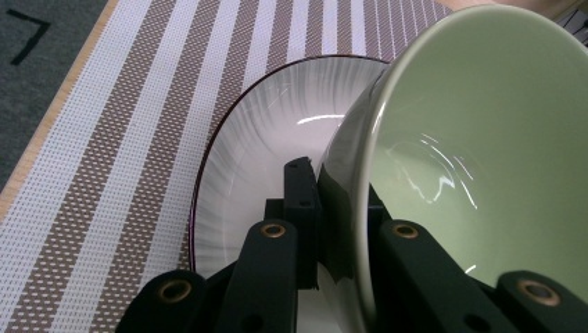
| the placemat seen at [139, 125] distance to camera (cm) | 13.3 |
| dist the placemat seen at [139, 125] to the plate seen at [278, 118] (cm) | 6.2 |
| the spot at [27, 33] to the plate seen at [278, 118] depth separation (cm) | 64.8 |
